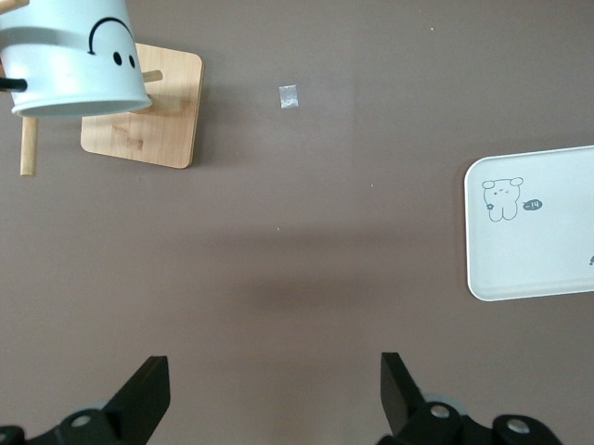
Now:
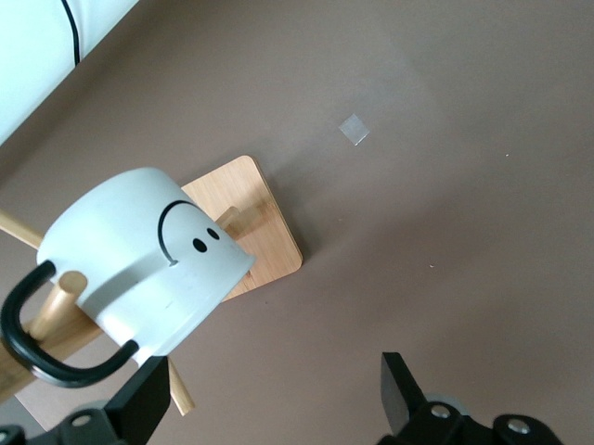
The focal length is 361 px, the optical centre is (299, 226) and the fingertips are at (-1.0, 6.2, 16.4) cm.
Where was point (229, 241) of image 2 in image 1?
[140, 75]
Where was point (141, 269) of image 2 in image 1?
[65, 38]
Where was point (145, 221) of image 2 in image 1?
[89, 11]
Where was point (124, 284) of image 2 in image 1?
[45, 38]
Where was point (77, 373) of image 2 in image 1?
out of view
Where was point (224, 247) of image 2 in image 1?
[134, 74]
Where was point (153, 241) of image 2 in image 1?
[86, 29]
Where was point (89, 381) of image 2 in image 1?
out of view
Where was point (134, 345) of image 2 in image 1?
[23, 84]
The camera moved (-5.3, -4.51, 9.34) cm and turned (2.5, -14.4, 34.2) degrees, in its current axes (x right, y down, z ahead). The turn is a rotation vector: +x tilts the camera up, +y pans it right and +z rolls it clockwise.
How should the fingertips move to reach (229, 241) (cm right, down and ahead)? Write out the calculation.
In image 1: (140, 75)
Lens distortion: small
Without the rotation = (140, 75) rotated by (-2.5, 14.4, -34.2) degrees = (190, 184)
Parallax in y = 184 - 241 = -57 px
Pixels from centre = 184 - 226 = -42 px
Depth = (focal length × move down - pixels from centre × move ahead) / parallax = (361 × (-4.51) - (-42) × 9.34) / (-57) = (-1628.11 - (-392.28)) / (-57) = -1235.83 / (-57) = 21.7 cm
Right of the camera = (x - centre x) × depth / focal length = (229 - 299) × 21.7 / 361 = -4.2 cm
Down from the camera = (y - centre y) × depth / focal length = (241 - 226) × 21.7 / 361 = 0.9 cm
Offset = (right, down, depth) - fingertips = (-4.2, 0.9, 21.7) - (-1.0, 6.2, 16.4) = (-3.2, -5.3, 5.3) cm
Between the fingers? no
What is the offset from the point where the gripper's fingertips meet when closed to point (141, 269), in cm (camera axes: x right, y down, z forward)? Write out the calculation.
In image 1: (65, 38)
Lens distortion: small
Without the rotation = (65, 38) rotated by (-2.5, 14.4, -34.2) degrees = (127, 196)
Parallax in y = 196 - 269 = -73 px
Pixels from centre = 196 - 226 = -30 px
Depth = (focal length × move down - pixels from centre × move ahead) / parallax = (361 × (-4.51) - (-30) × 9.34) / (-73) = (-1628.11 - (-280.2)) / (-73) = -1347.91 / (-73) = 18.5 cm
Right of the camera = (x - centre x) × depth / focal length = (141 - 299) × 18.5 / 361 = -8.1 cm
Down from the camera = (y - centre y) × depth / focal length = (269 - 226) × 18.5 / 361 = 2.2 cm
Offset = (right, down, depth) - fingertips = (-8.1, 2.2, 18.5) - (-1.0, 6.2, 16.4) = (-7.1, -4.0, 2.1) cm
Between the fingers? no
